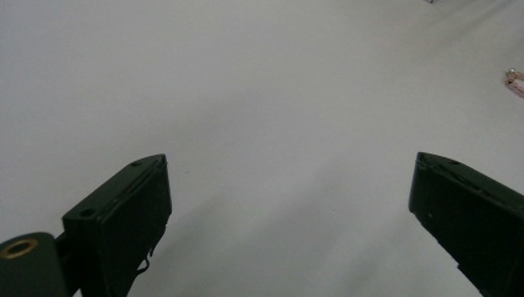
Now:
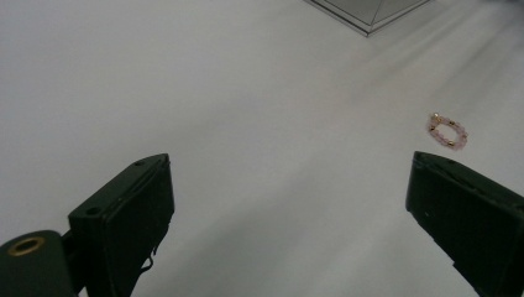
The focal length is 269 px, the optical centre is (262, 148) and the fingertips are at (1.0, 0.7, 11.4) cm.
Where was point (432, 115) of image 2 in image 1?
[508, 71]
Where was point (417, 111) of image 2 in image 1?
[487, 70]
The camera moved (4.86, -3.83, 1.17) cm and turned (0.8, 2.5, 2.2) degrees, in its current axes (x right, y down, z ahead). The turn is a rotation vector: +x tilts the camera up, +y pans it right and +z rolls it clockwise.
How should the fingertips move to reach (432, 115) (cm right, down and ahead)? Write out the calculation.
Same point in image 1: (508, 71)
Lens distortion: small
With the camera's turn undone = (508, 71) rotated by (-0.8, -2.5, -2.2) degrees = (483, 69)
Shift in x = 483 − 432 = 51 px
Pixels from centre = 483 − 262 = 221 px
Depth = (focal length × move right − pixels from centre × move ahead) / shift = (269 × 4.86 − 221 × 1.17) / 51 = (1307.34 − 258.57) / 51 = 1048.77 / 51 = 20.6 cm
Right of the camera ≈ 13.2 cm
Down from the camera ≈ -2.6 cm
From the fingertips = (right, down, depth) − fingertips = (13.2, -2.6, 20.6) − (1.0, 0.7, 11.4) = (12.2, -3.3, 9.2) cm
Is that point where the fingertips would close? no
